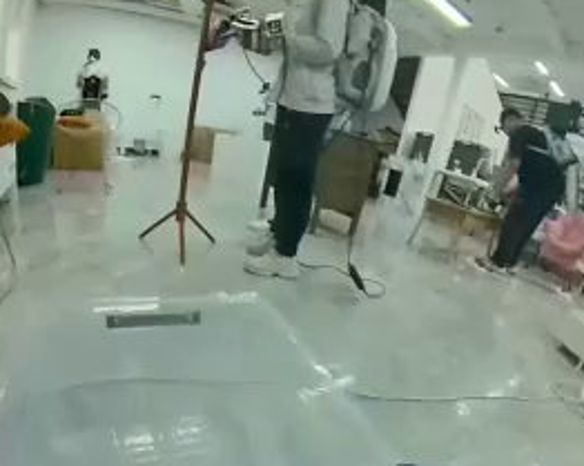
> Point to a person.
(302, 90)
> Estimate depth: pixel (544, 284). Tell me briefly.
2.88 m, roughly.
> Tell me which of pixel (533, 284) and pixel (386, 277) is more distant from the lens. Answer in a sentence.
Pixel (533, 284) is more distant.
